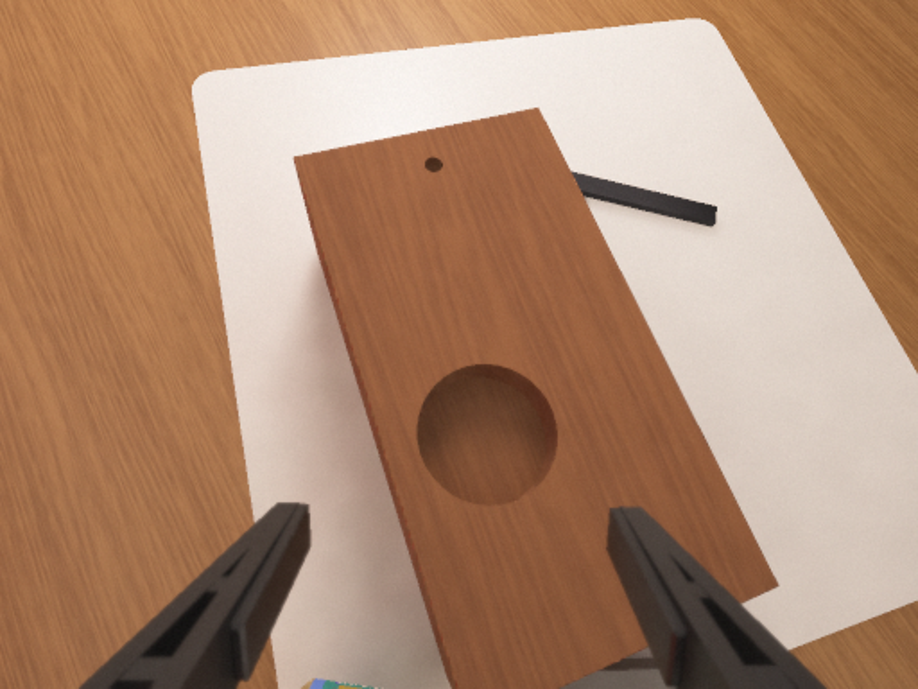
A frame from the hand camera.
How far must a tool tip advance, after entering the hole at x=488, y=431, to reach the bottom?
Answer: 1.6cm
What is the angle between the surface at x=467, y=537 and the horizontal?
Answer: 0 deg
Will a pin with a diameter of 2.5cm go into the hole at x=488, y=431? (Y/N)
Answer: Y
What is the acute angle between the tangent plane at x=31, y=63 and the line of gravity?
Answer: 90 deg
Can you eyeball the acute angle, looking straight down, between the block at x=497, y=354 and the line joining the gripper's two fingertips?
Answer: 70 deg
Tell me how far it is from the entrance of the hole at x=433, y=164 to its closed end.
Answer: 0.4cm
